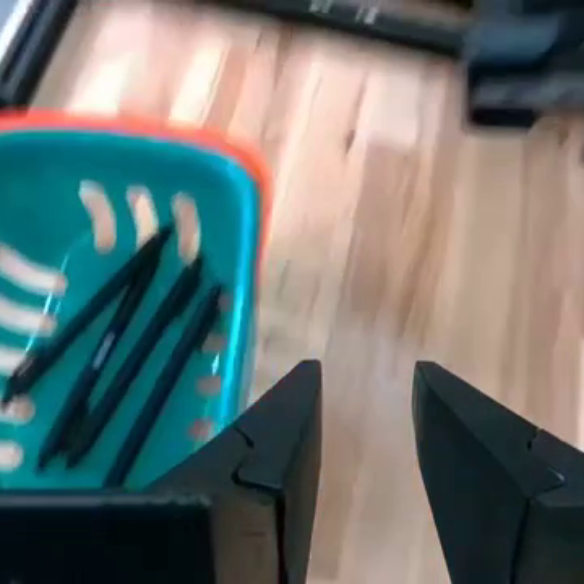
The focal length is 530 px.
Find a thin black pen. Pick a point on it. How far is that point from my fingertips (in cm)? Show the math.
Where the fingertips would meet: at (376, 388), depth ≈ 11.0 cm
Thin black pen: at (185, 286), depth ≈ 32.9 cm
Forward = object depth − fingertip depth = 32.9 − 11.0 = 21.9 cm
Right of the fingertips ≈ -9.9 cm
Down from the fingertips ≈ -2.5 cm
Distance = √(forward² + right² + down²) = √(21.9² + (-9.9)² + (-2.5)²) = 24.2 cm
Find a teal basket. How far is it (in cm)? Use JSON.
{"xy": [41, 201], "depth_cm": 29.6}
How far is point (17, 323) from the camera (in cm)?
30.7
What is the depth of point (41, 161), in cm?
27.6
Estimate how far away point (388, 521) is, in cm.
30.1
